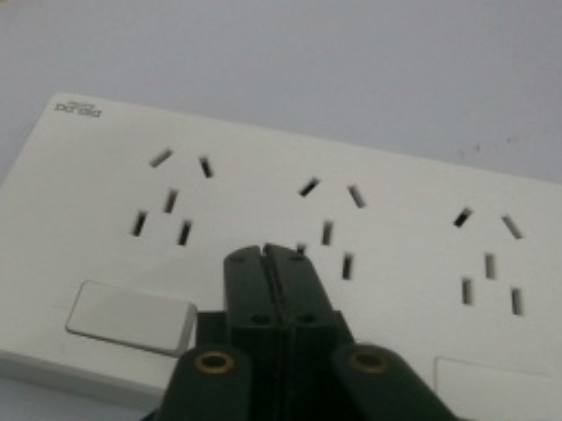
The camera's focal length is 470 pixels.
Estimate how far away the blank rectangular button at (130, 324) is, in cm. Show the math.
Real size ≈ 1.3 cm
Edges: (126, 343), (137, 292)
Apparent size = √((137 − 126)² + (343 − 292)²) = 52 px
Depth = focal length × real size ÷ apparent size = 470 × 1.3 ÷ 52 = 11.8 cm
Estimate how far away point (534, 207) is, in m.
0.135
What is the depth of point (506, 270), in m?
0.125
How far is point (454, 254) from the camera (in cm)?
12.6
